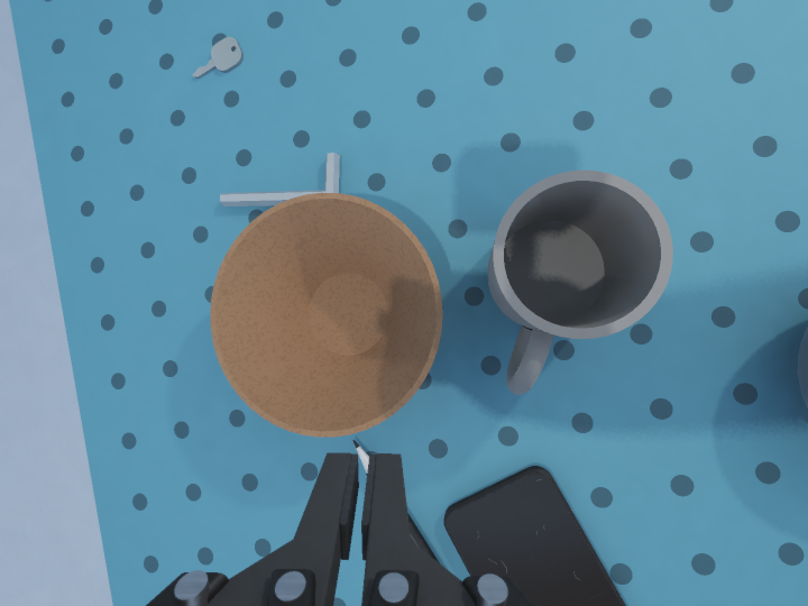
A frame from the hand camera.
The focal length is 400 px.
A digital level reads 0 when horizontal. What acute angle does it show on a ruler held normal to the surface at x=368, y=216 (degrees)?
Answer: 35 degrees
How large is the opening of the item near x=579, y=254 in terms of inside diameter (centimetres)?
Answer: 6.3 cm
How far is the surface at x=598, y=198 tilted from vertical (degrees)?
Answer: 0 degrees
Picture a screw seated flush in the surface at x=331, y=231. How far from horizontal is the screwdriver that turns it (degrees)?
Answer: 37 degrees
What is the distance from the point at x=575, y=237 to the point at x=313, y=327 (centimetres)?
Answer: 17.5 cm
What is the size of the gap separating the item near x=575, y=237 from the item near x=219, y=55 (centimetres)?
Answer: 22.6 cm
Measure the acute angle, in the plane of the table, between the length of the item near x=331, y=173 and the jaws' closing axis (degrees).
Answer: 1 degree
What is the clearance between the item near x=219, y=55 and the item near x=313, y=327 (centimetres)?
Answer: 14.2 cm
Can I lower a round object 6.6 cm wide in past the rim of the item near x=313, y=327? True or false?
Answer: true
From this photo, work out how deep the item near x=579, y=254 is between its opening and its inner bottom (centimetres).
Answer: 7.3 cm
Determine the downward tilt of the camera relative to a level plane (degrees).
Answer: 80 degrees
